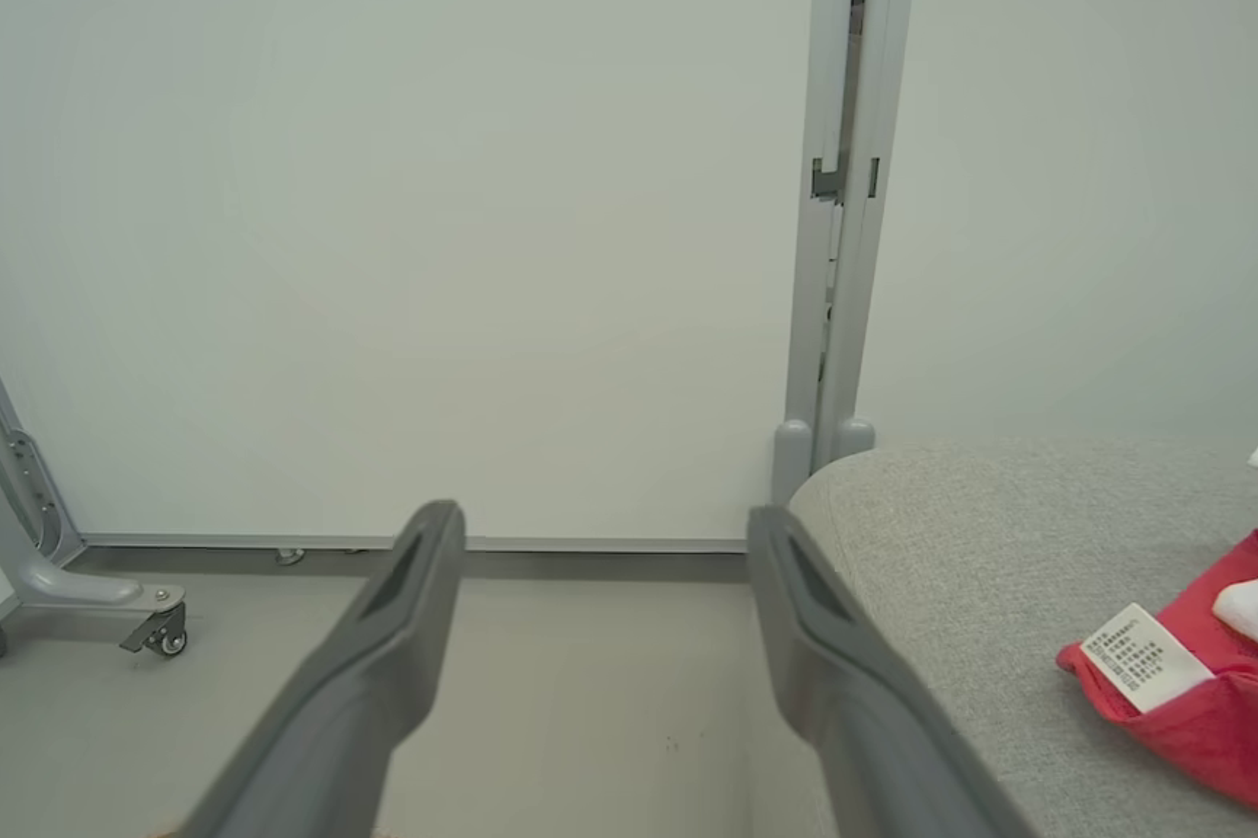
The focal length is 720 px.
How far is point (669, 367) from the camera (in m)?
0.77
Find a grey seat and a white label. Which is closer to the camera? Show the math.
Grey seat: pixel (995, 541), depth ≈ 37.1 cm
White label: pixel (1138, 653), depth ≈ 24.5 cm
Comparison: 24.5 < 37.1
Closer to the camera: white label
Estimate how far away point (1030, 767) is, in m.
0.26
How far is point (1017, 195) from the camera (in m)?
0.65
